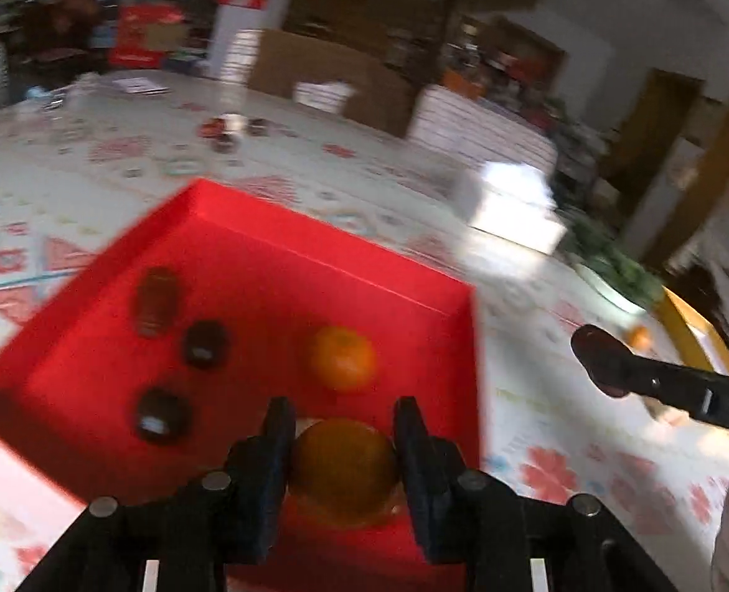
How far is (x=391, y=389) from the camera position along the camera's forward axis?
222 mm

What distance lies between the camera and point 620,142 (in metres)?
3.078

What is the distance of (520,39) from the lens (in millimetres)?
3489

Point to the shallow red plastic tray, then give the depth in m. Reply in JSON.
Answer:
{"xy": [247, 237], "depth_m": 0.282}

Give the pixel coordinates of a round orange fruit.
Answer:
[343,470]

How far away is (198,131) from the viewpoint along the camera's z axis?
16.65 inches

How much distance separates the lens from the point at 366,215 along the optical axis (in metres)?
0.390

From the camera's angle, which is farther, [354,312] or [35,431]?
[354,312]

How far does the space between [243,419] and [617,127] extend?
4468mm

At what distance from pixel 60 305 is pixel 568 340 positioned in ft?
1.370

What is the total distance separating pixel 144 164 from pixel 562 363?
44.9 centimetres

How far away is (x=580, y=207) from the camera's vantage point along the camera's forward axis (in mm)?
3483

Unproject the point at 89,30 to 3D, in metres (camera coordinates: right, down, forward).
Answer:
(-2.257, -2.281, 1.991)

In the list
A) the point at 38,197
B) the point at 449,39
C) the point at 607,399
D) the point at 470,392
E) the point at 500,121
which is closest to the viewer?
the point at 470,392

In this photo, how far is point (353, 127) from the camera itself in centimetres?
65.3

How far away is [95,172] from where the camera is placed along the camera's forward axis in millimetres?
290

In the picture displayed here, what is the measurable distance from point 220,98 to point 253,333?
53.9 cm

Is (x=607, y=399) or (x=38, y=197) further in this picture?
(x=607, y=399)

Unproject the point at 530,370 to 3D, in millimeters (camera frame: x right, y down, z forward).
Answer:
(137, 60, 291)
